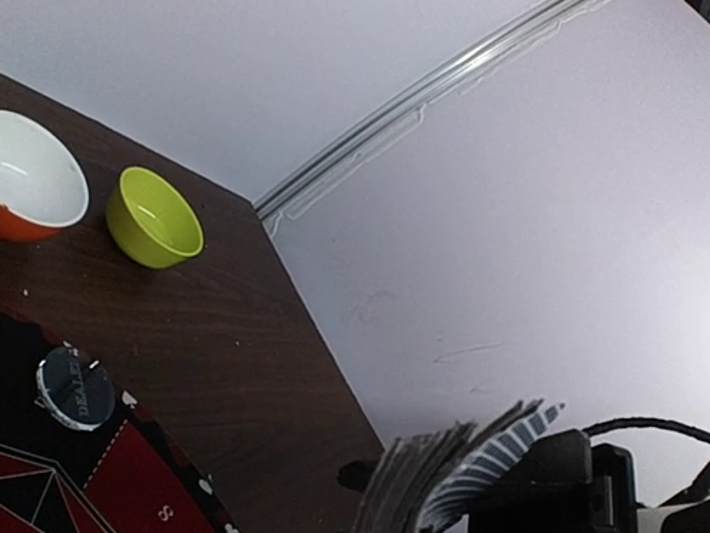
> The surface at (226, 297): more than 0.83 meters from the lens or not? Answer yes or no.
No.
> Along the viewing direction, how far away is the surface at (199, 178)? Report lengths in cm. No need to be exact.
Approximately 73 centimeters.
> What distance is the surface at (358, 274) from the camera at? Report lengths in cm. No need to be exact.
Approximately 84 centimeters.
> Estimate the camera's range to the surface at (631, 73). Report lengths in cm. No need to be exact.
Approximately 72 centimeters.
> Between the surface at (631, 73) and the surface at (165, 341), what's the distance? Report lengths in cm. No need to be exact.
Approximately 84 centimeters.
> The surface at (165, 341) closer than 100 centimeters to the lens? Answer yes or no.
Yes.
